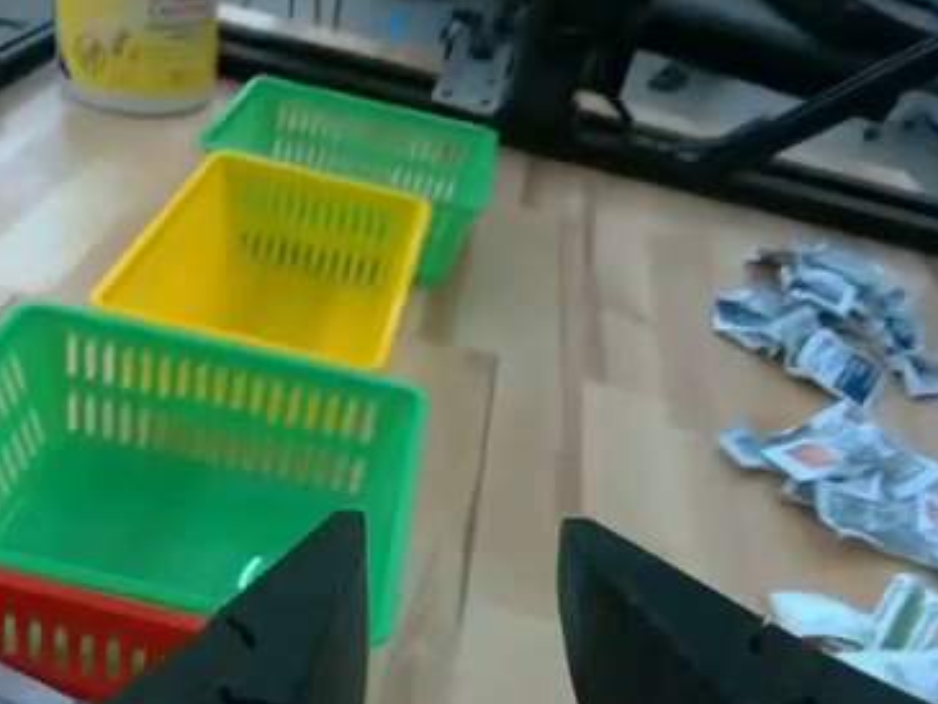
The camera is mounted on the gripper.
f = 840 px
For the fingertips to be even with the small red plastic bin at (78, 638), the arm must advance 9 centimeters.
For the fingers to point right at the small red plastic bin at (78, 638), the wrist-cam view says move down.
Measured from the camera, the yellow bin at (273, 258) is 44 centimeters away.
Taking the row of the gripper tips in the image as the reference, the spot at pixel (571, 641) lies below it.
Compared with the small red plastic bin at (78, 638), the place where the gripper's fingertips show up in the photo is higher.
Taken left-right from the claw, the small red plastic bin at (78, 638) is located 9 centimeters left.
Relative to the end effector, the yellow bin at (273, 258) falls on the left.
